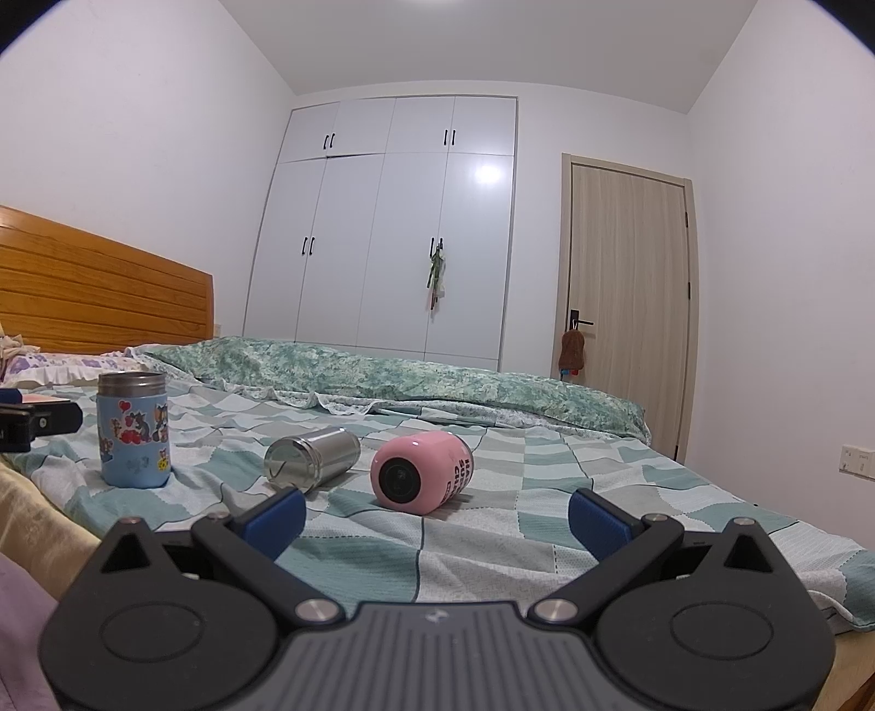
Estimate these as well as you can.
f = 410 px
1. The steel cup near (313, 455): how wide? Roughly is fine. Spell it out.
Six centimetres.
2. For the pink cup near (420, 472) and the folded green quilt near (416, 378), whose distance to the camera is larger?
The folded green quilt.
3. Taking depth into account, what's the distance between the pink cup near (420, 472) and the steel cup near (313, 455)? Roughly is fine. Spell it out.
Twelve centimetres.
